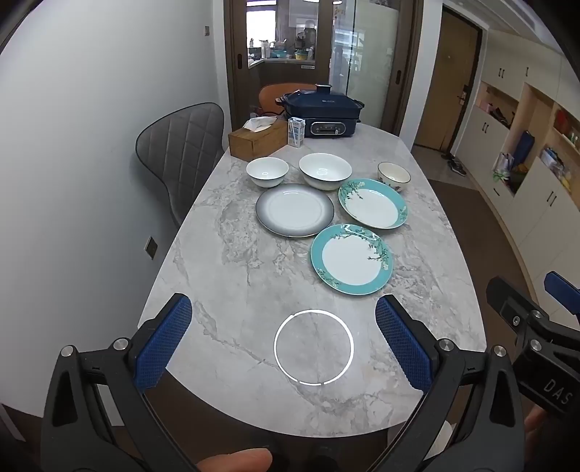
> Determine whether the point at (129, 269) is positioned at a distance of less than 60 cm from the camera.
No
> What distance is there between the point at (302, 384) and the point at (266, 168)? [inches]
Somewhere around 22.6 in.
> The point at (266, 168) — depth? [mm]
Looks like 665 mm.
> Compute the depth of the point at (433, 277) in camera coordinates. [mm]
It's roughly 457 mm from the lens.
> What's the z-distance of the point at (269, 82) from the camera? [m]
It's about 1.767 m away.
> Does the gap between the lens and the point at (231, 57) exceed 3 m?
No
